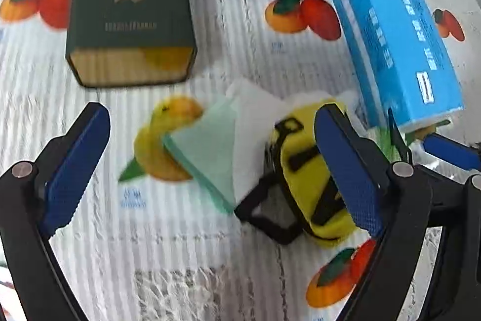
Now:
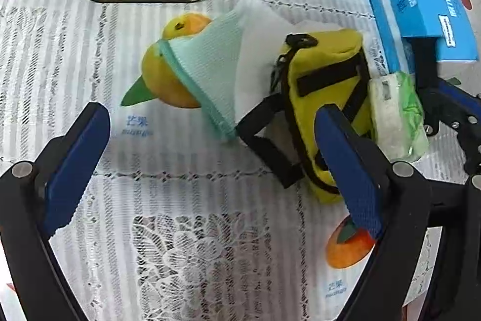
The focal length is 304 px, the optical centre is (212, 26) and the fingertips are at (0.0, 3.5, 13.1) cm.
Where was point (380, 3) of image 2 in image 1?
[361, 61]
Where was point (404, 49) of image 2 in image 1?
[382, 108]
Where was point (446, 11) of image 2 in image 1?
[425, 65]
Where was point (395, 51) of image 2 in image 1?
[375, 109]
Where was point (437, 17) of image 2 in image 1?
[415, 75]
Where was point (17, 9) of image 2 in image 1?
[22, 98]
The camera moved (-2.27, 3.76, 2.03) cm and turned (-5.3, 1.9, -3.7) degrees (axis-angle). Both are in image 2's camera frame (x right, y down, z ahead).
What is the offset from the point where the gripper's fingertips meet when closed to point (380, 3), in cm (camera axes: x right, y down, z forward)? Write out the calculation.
In image 1: (361, 61)
Lens distortion: too large to triangulate
Depth ≈ 24.3 cm
Right of the camera ≈ 15.1 cm
Down from the camera ≈ -2.0 cm
Offset = (right, down, depth) - fingertips = (15.1, -2.0, 24.3) - (0.0, 3.5, 13.1) = (15.1, -5.5, 11.2) cm
Between the fingers? no
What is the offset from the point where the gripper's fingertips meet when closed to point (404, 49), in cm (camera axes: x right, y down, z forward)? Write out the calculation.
In image 1: (382, 108)
Lens distortion: too large to triangulate
Depth ≈ 20.9 cm
Right of the camera ≈ 15.4 cm
Down from the camera ≈ 1.9 cm
Offset = (right, down, depth) - fingertips = (15.4, 1.9, 20.9) - (0.0, 3.5, 13.1) = (15.4, -1.6, 7.8) cm
Between the fingers? no
